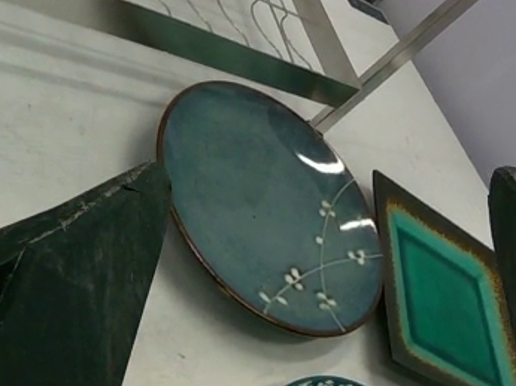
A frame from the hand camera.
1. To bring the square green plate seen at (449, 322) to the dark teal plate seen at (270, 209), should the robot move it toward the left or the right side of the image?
Left.
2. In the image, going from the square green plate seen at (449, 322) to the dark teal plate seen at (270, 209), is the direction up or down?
Up.
